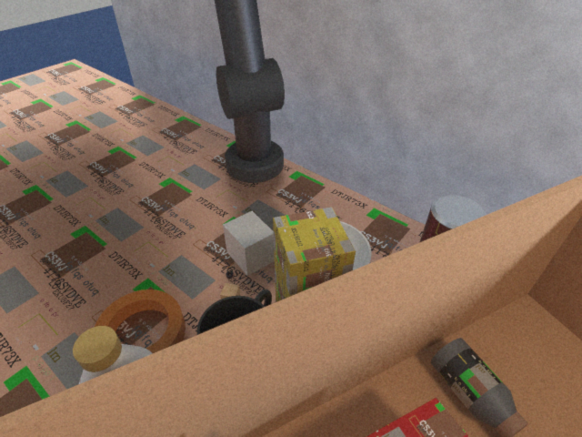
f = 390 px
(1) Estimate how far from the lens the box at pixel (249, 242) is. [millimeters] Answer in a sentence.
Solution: The estimated depth of the box at pixel (249, 242) from the camera is 553 mm.
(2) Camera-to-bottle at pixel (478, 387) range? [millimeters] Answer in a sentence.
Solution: The distance between the lens and the bottle at pixel (478, 387) is 416 mm.
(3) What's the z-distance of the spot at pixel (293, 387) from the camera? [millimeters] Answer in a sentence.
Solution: The estimated depth of the spot at pixel (293, 387) from the camera is 377 mm.
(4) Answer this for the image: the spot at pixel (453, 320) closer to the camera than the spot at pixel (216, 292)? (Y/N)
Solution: Y
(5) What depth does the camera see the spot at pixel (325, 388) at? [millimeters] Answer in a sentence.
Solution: Seen from the camera, the spot at pixel (325, 388) lies at a depth of 418 mm.
